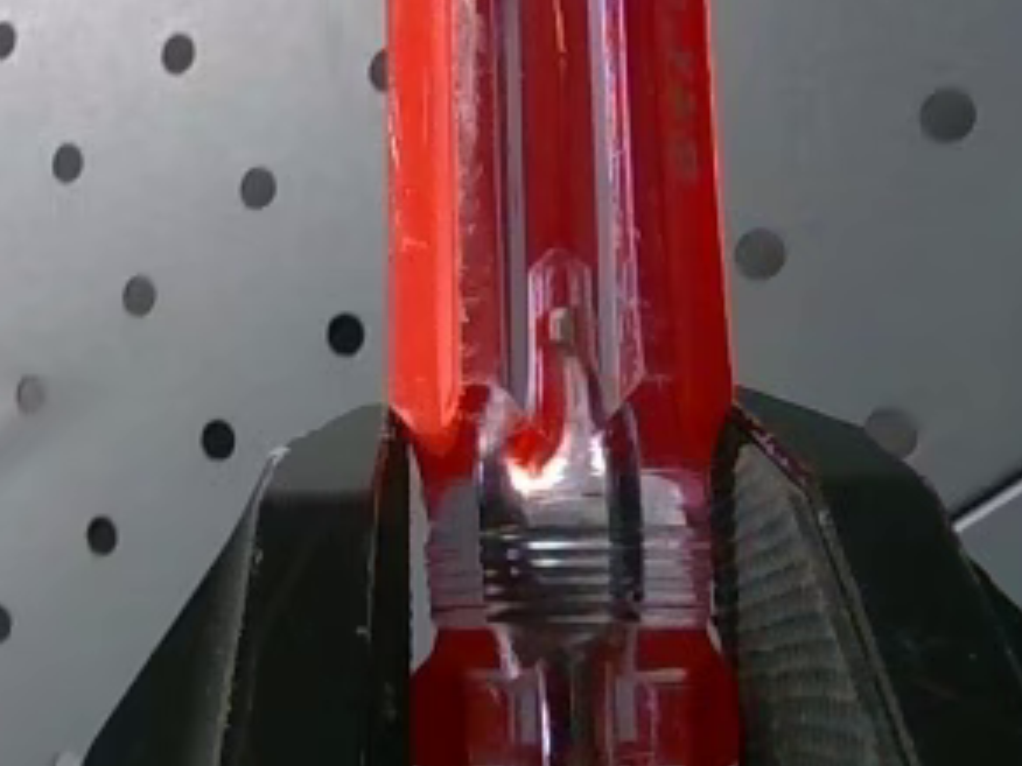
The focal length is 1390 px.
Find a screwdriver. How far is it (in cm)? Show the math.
Position in the image: (558, 250)
Opposite edges: (389, 367), (729, 363)
Apparent size = √((729 - 389)² + (367 - 363)²) = 340 px
Physical size ≈ 2.5 cm
Distance = focal length × physical size / apparent size = 1390 × 2.5 / 340 = 10.2 cm
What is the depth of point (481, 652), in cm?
9.3
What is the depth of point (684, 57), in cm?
10.2
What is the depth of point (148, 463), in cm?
19.8
